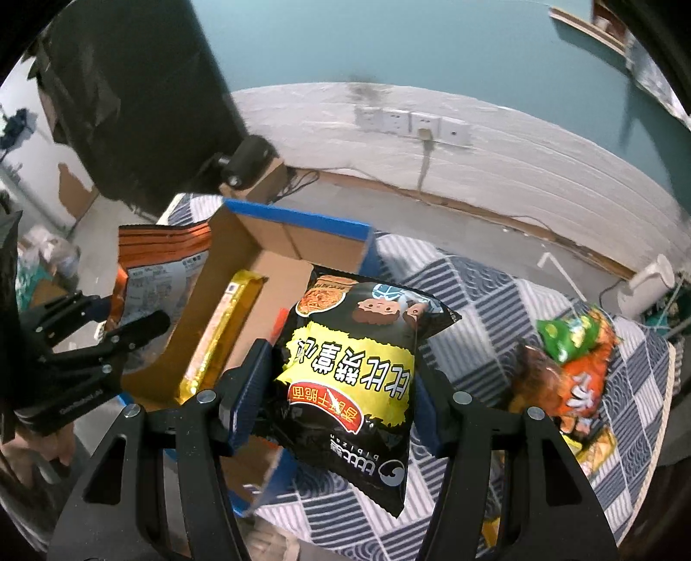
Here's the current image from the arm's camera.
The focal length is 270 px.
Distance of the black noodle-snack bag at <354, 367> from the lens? approx. 0.090 metres
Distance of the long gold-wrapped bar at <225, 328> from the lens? approx. 0.336 metres
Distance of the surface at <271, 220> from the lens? approx. 0.338 metres
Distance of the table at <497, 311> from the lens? approx. 0.292 metres
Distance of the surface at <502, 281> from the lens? approx. 0.299 metres
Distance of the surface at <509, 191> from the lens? approx. 0.660 metres
